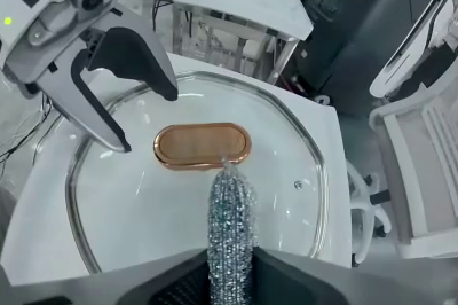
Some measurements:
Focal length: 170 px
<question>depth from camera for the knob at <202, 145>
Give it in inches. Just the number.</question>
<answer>5.1</answer>
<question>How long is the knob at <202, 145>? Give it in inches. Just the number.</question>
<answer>3.0</answer>
